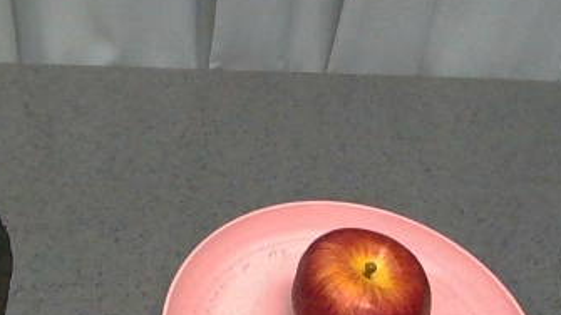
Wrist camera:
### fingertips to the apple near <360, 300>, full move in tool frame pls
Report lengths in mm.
Right by 65 millimeters, down by 197 millimeters and forward by 183 millimeters

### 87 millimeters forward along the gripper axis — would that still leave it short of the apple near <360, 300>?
Yes

